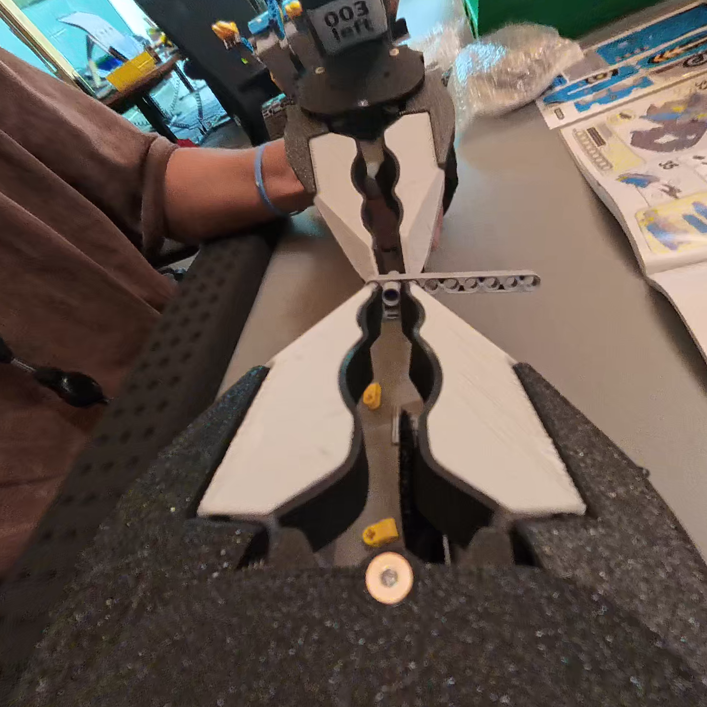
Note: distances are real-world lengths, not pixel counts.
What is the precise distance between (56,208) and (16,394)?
15.3 cm

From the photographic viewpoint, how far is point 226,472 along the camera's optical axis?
74mm

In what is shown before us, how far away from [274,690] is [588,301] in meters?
0.22

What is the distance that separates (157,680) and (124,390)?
1.099 ft

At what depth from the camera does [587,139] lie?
0.915 ft

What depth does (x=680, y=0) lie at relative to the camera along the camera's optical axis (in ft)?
1.08

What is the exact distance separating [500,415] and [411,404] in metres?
0.15

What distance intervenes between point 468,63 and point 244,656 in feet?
1.55

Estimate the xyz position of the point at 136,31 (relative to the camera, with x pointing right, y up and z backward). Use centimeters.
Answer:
(-242.7, 372.3, -453.4)

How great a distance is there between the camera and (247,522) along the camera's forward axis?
6.7 centimetres

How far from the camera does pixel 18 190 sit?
1.104ft

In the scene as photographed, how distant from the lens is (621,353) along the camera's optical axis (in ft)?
0.60

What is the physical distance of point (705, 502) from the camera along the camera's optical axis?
0.14m

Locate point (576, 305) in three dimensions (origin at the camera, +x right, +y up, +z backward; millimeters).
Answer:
(129, 29, -209)

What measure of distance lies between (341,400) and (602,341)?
0.555 ft

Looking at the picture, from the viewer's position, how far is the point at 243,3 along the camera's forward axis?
50.35 inches

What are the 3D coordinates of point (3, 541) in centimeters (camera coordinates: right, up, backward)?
(-22.4, -12.0, -29.4)

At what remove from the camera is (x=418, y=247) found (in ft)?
0.55
